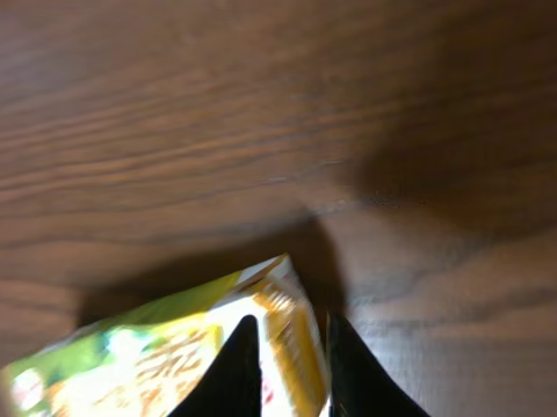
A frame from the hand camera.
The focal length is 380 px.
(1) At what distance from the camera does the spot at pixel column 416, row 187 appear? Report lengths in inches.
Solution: around 5.4 in
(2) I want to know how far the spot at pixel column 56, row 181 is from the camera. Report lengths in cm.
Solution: around 19.6 cm
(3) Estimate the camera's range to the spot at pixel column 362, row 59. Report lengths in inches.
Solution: around 5.5 in
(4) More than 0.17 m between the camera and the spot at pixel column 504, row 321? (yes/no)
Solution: no
